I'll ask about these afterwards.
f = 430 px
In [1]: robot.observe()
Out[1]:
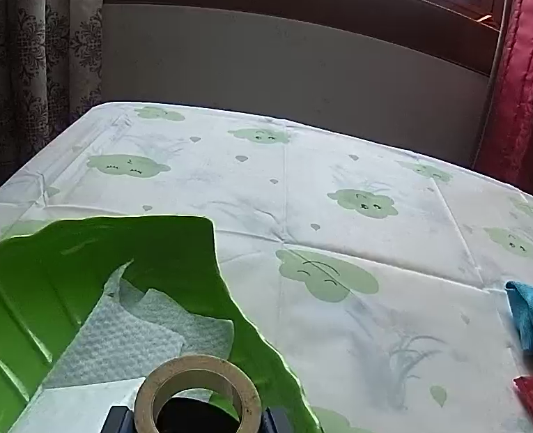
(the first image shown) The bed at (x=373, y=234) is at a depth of 331 mm.
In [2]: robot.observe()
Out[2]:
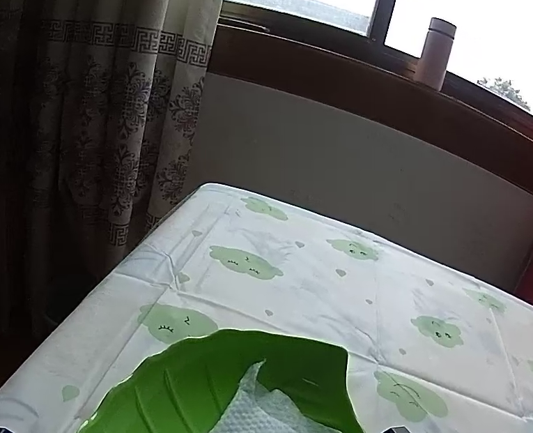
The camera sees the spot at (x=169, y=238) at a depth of 413 mm.
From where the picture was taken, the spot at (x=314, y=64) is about 865 mm away.
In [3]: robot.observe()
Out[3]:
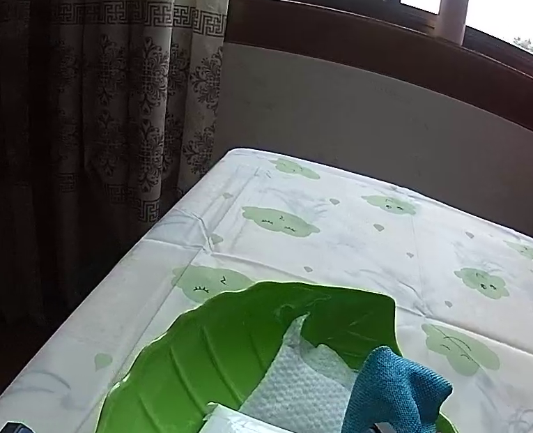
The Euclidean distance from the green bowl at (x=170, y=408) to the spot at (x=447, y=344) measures 208 mm.
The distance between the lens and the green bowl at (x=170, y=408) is 183 mm.
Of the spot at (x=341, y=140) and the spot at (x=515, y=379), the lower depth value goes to the spot at (x=515, y=379).
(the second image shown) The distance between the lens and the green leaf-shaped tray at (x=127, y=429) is 186 mm.
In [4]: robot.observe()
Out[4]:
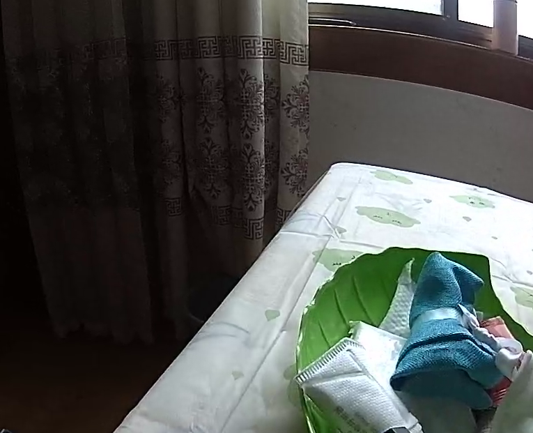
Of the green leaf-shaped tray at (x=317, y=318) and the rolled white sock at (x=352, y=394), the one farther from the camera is the green leaf-shaped tray.
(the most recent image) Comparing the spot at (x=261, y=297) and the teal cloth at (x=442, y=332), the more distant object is the spot at (x=261, y=297).
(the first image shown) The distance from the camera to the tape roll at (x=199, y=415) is 120 mm.
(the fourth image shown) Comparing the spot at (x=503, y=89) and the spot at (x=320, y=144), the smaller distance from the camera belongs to the spot at (x=503, y=89).
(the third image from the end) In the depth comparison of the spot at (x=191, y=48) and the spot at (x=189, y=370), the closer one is the spot at (x=189, y=370).
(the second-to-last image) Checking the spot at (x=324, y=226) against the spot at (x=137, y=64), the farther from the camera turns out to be the spot at (x=137, y=64).
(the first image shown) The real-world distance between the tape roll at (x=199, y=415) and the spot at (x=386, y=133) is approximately 863 mm.
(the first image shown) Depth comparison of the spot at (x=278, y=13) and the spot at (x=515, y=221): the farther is the spot at (x=278, y=13).
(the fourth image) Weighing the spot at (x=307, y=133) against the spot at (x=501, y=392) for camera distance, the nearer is the spot at (x=501, y=392).
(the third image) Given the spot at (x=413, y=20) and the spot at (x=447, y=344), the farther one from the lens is the spot at (x=413, y=20).
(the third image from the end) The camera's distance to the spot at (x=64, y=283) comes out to 958 mm.
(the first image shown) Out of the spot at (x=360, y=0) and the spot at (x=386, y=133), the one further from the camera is the spot at (x=386, y=133).
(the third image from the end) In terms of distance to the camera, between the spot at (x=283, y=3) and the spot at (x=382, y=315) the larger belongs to the spot at (x=283, y=3).
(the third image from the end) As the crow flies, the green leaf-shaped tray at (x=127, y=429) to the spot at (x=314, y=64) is 820 mm.
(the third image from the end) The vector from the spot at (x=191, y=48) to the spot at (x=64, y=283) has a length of 623 mm.
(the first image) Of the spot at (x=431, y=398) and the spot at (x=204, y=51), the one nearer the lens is the spot at (x=431, y=398).
